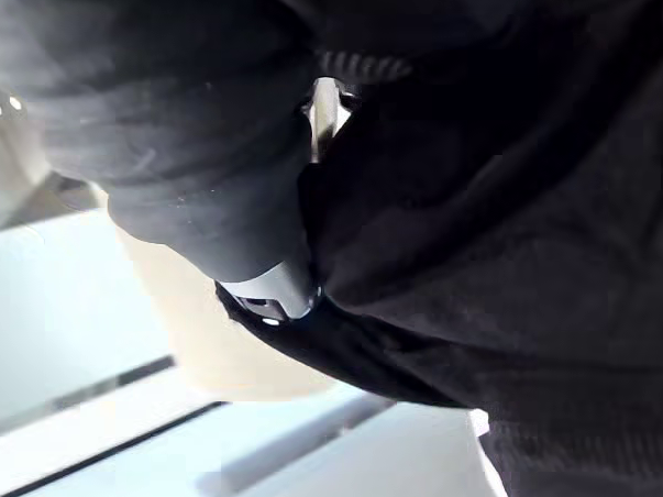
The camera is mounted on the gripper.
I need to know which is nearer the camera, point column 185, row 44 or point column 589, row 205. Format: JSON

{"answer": "point column 185, row 44"}

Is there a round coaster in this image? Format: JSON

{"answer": false}

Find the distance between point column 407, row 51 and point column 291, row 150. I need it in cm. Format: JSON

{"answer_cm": 3.2}

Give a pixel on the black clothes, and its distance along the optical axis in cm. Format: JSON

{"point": [525, 255], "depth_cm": 8.3}

